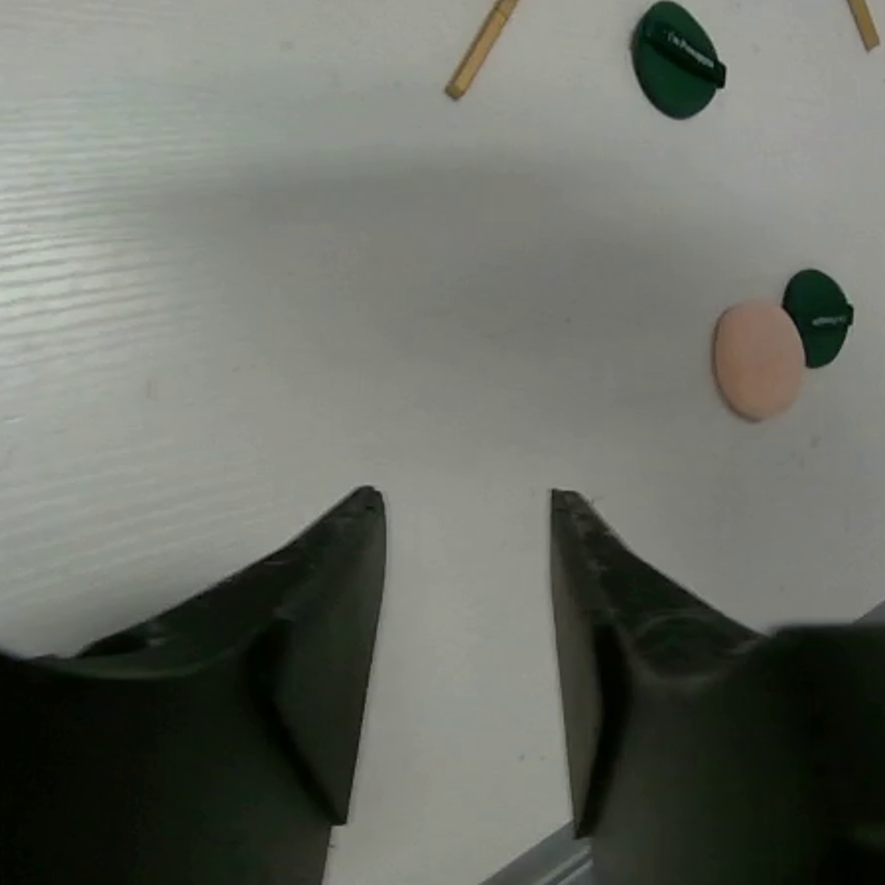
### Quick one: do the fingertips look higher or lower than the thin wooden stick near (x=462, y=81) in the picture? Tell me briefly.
In the picture, the fingertips appear lower than the thin wooden stick near (x=462, y=81).

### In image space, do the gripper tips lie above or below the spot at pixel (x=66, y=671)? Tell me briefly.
The gripper tips appear above the spot at pixel (x=66, y=671) in the picture.

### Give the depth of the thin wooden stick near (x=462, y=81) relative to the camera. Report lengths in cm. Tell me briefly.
Around 28.6 cm.

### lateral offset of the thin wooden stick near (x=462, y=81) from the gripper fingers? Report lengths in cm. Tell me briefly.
0.8 cm to the left.

